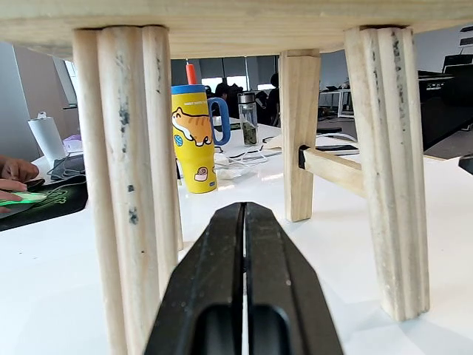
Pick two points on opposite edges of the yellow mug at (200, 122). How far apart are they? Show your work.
Real size: about 20.7 cm
Endpoints: (198, 84), (205, 192)
Size in pixels = sqrt((205 - 198)^2 + (192 - 84)^2) = 108 px
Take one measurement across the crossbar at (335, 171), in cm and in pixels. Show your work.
Real size: about 2.4 cm
Endpoints: (331, 181), (342, 157)
Size in pixels = sqrt((342 - 331)^2 + (181 - 157)^2) = 26 px
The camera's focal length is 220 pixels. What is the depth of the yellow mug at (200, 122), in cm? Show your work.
Depth = focal length * real size / size in pixels = 220 * 20.7 / 108 = 42.2 cm
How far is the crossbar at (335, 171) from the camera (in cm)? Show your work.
Depth = focal length * real size / size in pixels = 220 * 2.4 / 26 = 20.3 cm
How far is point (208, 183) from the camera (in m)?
0.474
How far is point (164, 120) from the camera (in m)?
0.100
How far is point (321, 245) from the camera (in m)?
0.276
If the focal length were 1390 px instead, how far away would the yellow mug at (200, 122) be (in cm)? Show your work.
Depth = focal length * real size / size in pixels = 1390 * 20.7 / 108 = 266.4 cm
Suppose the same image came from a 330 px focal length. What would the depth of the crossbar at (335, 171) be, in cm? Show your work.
Depth = focal length * real size / size in pixels = 330 * 2.4 / 26 = 30.5 cm
